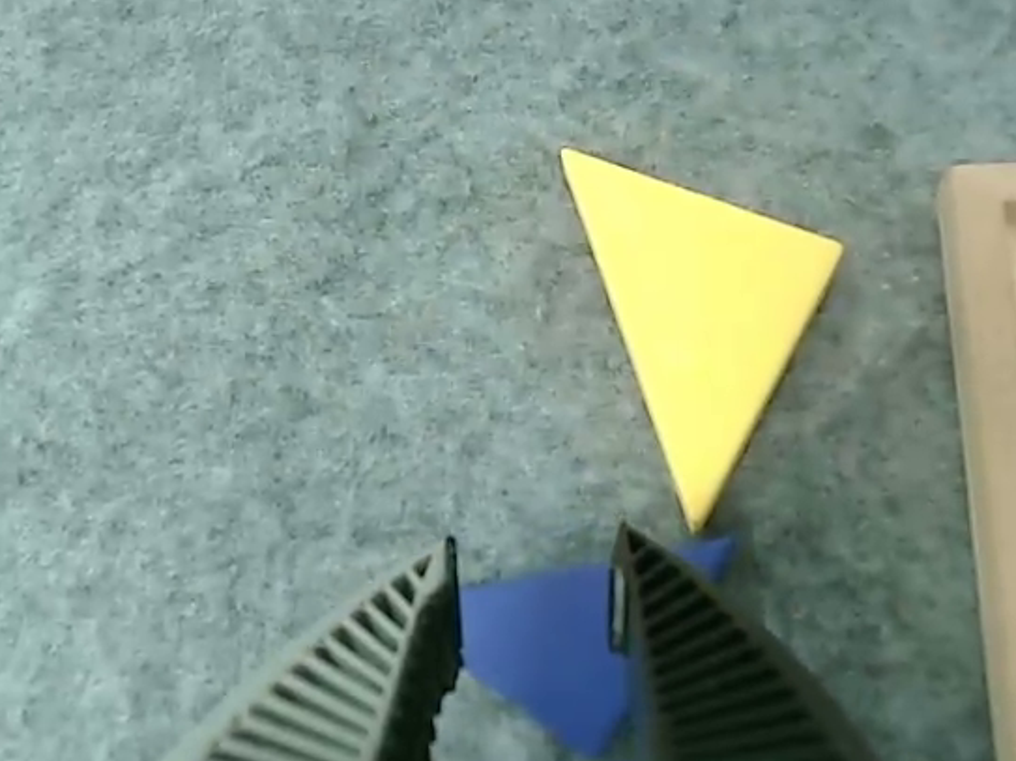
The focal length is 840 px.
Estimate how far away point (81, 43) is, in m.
0.220
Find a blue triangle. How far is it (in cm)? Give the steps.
Location: (534, 627)
Edges: (528, 574), (560, 739)
Size in the image = √((560 - 528)² + (739 - 574)²) = 168 px
True size ≈ 2.7 cm
Depth = focal length · true size / size in the image = 840 · 2.7 / 168 = 13.5 cm
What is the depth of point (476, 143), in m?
0.190
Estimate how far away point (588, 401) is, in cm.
16.7
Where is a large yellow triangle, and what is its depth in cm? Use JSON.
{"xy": [717, 285], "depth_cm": 16.3}
